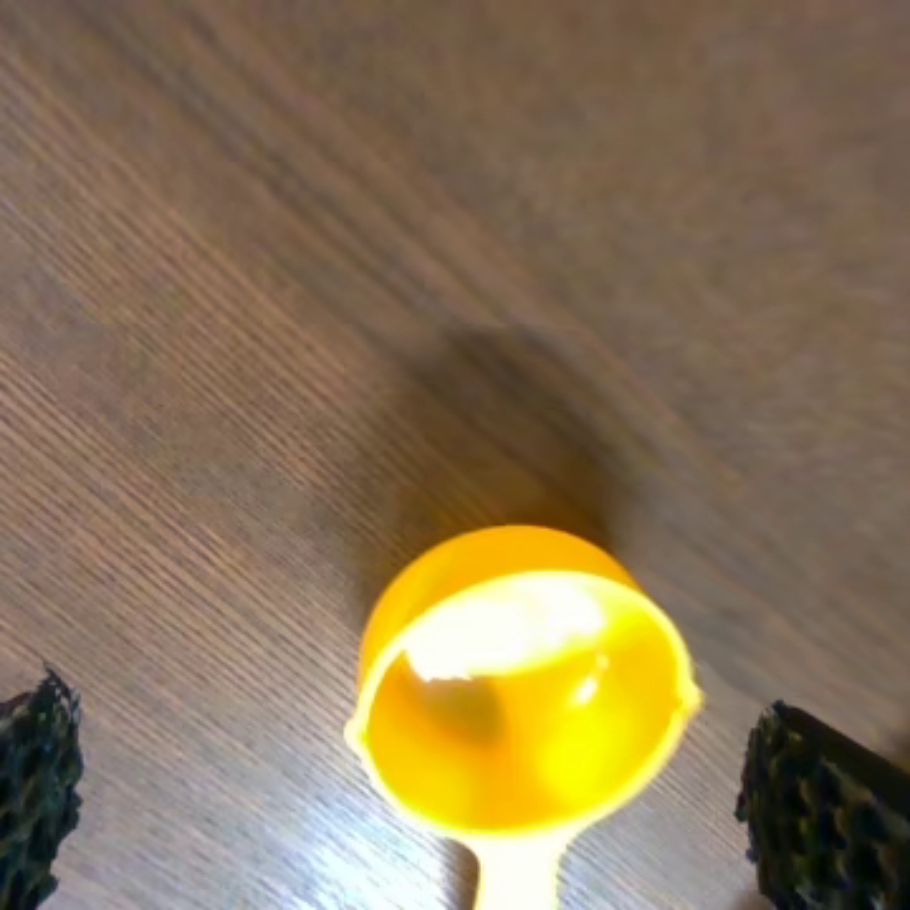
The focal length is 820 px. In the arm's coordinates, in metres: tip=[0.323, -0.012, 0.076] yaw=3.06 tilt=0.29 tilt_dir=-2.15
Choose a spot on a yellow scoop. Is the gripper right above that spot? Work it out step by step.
Yellow scoop: at (529, 696)
Where the gripper would land: (365, 533)
Error right in the image ~ 0.037 m
Error up in the image ~ -0.039 m
Image right, in the arm's axes = (cos(yaw), sin(yaw)) = (cos(3.06), sin(3.06)) = (-0.997, 0.082)
Image up, in the arm's axes = (-sin(yaw), cos(yaw)) = (-0.082, -0.997)
Move = error right * image right + error up * image up = 0.037 * (-0.997, 0.082) + (-0.039) * (-0.082, -0.997) = (-0.034, 0.042) m
Goal = tip + move = (0.323, -0.012) + (-0.034, 0.042) = (0.289, 0.030) m
Length of the move = sqrt((-0.034)**2 + 0.042**2) = 0.054 m
Lined up (within 0.02 m)? 0.054 >= 0.02, so no
